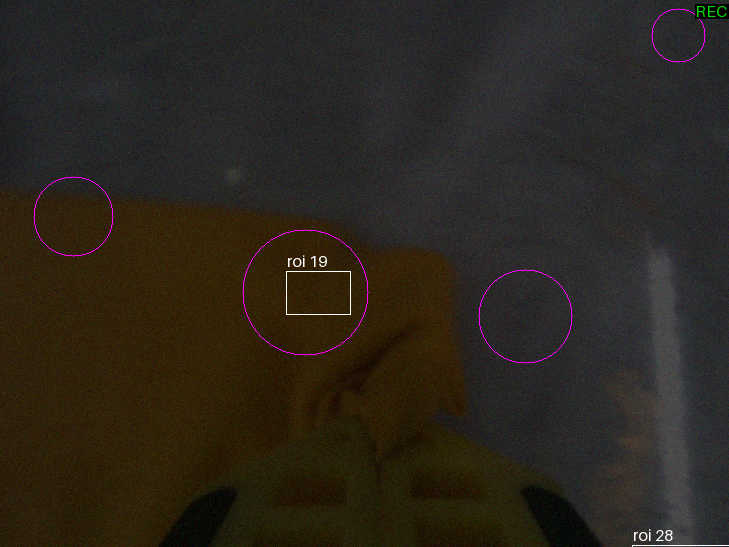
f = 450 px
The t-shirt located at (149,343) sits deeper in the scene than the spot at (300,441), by six centimetres.
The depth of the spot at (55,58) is sixteen centimetres.
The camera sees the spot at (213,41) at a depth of fifteen centimetres.
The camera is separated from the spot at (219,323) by thirteen centimetres.
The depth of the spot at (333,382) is eleven centimetres.
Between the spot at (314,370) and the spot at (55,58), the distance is fifteen centimetres.
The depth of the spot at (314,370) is eleven centimetres.
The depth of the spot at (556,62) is twelve centimetres.
